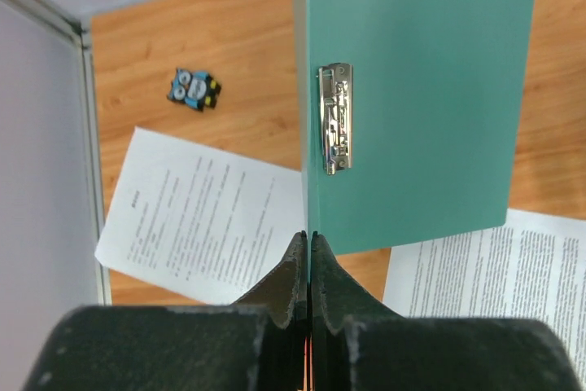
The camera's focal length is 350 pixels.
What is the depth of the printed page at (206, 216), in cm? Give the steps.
Physical size: about 20.9 cm
Opposite edges: (182, 294), (227, 152)
Apparent size = sqrt((227 - 182)^2 + (294 - 152)^2) = 149 px
Distance = focal length * physical size / apparent size = 350 * 20.9 / 149 = 49.1 cm
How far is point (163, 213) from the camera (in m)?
0.509
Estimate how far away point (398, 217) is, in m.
0.379
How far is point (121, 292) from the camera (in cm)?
50.9
